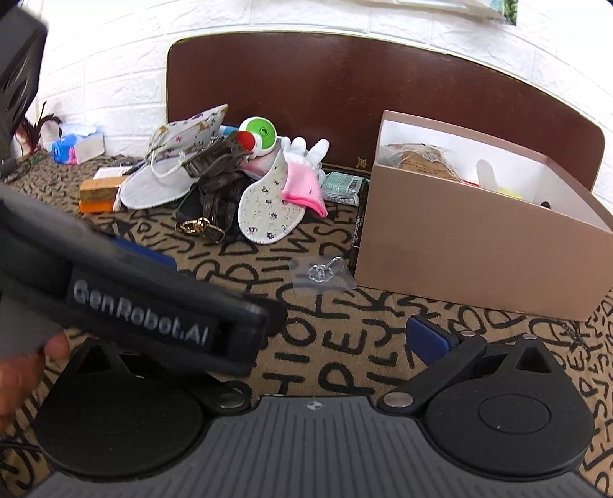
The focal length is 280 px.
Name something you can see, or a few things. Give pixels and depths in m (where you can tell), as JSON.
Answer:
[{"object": "blue tissue pack", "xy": [69, 143]}, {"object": "orange box", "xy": [98, 195], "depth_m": 0.307}, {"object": "hook", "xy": [322, 272], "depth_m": 0.271}, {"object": "brown cardboard box", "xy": [479, 249], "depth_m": 0.207}]

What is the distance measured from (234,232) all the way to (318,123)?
0.803 feet

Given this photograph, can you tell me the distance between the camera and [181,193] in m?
0.348

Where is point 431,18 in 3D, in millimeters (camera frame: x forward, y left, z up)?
(320, -187, 368)

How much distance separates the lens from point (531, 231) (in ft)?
0.598

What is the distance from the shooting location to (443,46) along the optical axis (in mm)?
343

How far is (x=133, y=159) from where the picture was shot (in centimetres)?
45.0

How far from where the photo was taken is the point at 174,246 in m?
0.279

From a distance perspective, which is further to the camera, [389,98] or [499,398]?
[389,98]

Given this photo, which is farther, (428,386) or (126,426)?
(428,386)

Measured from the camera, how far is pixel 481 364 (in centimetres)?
7.5

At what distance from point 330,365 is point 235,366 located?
5.13 inches

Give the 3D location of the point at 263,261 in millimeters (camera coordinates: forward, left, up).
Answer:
(278, 49, -12)

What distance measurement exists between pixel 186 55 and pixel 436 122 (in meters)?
0.458

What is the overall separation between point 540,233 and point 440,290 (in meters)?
0.106

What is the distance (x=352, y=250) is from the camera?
0.957ft

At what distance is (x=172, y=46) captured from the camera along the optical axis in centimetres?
40.3

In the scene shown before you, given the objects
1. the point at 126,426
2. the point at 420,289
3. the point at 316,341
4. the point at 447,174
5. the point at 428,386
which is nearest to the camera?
the point at 126,426
